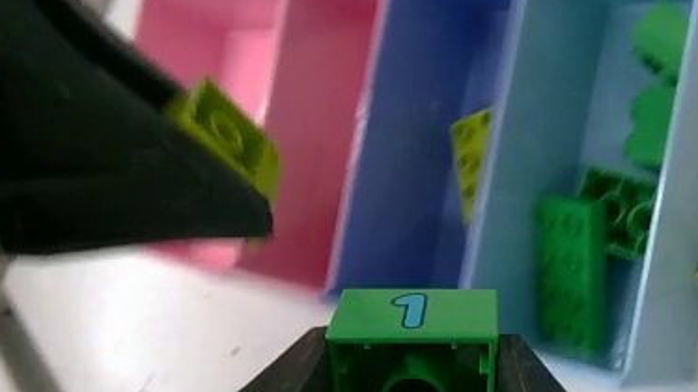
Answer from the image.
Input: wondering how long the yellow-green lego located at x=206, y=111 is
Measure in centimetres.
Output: 4.2 centimetres
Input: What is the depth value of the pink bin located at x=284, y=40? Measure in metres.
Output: 0.383 metres
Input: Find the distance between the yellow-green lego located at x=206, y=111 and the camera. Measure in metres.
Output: 0.239 metres
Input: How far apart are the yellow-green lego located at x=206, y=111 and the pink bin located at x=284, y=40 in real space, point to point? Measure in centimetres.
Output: 15.8 centimetres
